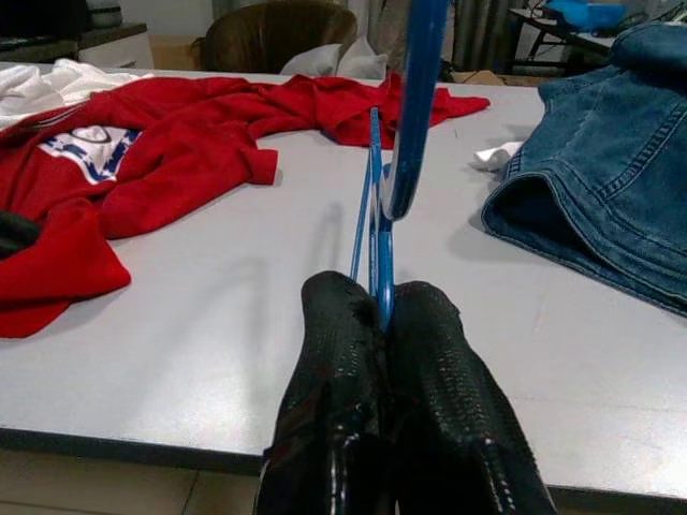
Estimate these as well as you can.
For pixel (198, 192) and pixel (132, 253), how much farther from the camera is the first?
6.4 cm.
What distance separates pixel (491, 172) from pixel (186, 216)?
29.3 cm.
Determine whether pixel (190, 401) or pixel (139, 201) is closer to the camera.
Pixel (190, 401).
Can you tell how far pixel (491, 114) is from the camera?
60.5 cm.
Pixel (186, 216) vs pixel (491, 172), which is nearer the lens?
Pixel (186, 216).
How much distance lies between pixel (491, 114) and pixel (198, 192), point to point?
43.3 cm.
